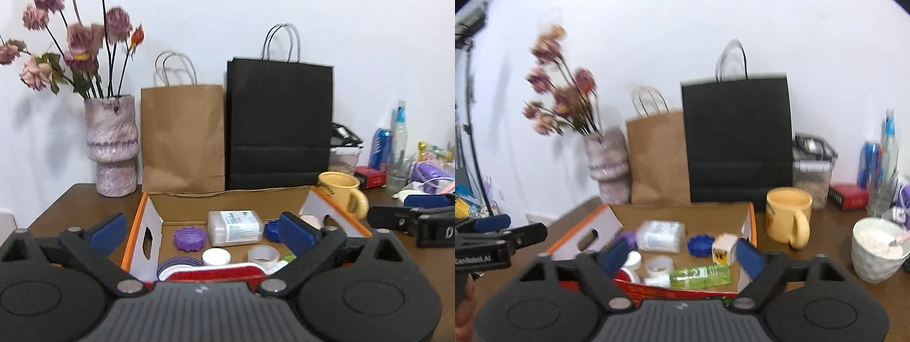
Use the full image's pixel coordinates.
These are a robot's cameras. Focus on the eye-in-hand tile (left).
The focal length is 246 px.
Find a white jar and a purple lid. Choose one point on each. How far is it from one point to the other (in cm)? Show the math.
White jar: pixel (234, 227), depth ≈ 37.5 cm
Purple lid: pixel (189, 238), depth ≈ 37.8 cm
Gap across the image ≈ 7.3 cm
Depth gap = 37.8 - 37.5 = 0.3 cm
Total distance = sqrt(gap across the image^2 + depth gap^2) = sqrt(7.3^2 + 0.3^2) = 7.3 cm
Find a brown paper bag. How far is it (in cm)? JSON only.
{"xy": [183, 139], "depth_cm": 58.3}
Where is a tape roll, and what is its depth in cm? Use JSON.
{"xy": [263, 254], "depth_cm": 33.2}
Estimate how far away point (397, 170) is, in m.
0.558
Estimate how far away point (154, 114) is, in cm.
59.1
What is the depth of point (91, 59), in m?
0.417
